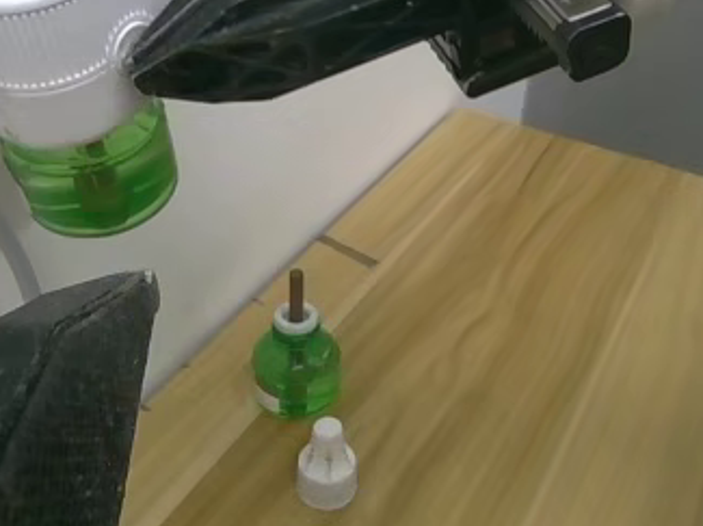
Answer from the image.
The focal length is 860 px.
False or true: from the camera, it is false that the small white cap near (323, 464) is left of the green liquid bottle near (94, 176)? true
If a depth map placed the small white cap near (323, 464) at the distance where the green liquid bottle near (94, 176) really is, would the mapped distance for the small white cap near (323, 464) be too high or too low? too low
Printing this photo line by line beginning at the top, would the green liquid bottle near (94, 176) start printing earlier than the small white cap near (323, 464)? yes
To tow the green liquid bottle near (94, 176) toward the nearer side edge of the picture, do you pull it left? yes
